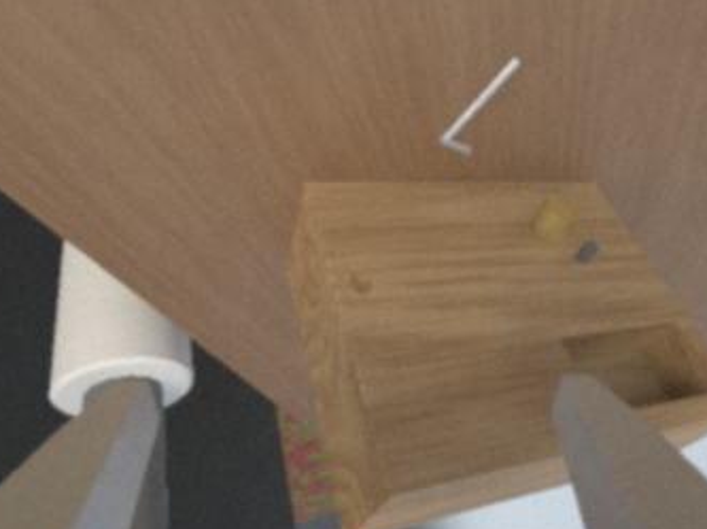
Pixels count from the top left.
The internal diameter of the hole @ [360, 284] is 0.01 m.
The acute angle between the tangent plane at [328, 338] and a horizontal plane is 90°.
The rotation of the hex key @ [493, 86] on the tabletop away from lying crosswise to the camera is 56°.
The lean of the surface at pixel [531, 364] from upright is 0°.
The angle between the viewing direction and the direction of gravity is 57°.
